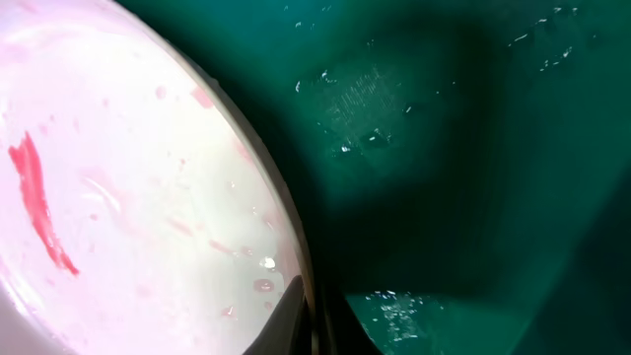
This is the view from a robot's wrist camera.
Prompt: Can you tell how far pixel (80, 268) is from the camera (cm)? Answer in a sentence.
Response: It's roughly 12.7 cm from the lens.

Prompt: Is pixel (305, 75) nearer the camera than pixel (38, 107), or is it the reverse? Answer in a sentence.
Response: Pixel (305, 75) is the nearer one.

Prompt: need distance pixel (508, 43) to pixel (38, 107)
Use cm. Answer in a sentence.
Response: It's about 14.8 cm.

Prompt: i need the depth for pixel (576, 190)
Use cm. Answer in a sentence.
Response: It's roughly 7.2 cm from the lens.

Prompt: So how far away from us is pixel (19, 264) in this picture (cm)? Answer in a sentence.
Response: I'd estimate 14.3 cm.

Prompt: What's the range from the camera to pixel (135, 217) (cm)? Answer in a sentence.
Response: The depth is 11.1 cm.

Prompt: Give me the depth of pixel (508, 43). Use cm. Tell me briefly.
Response: 6.8 cm or so.

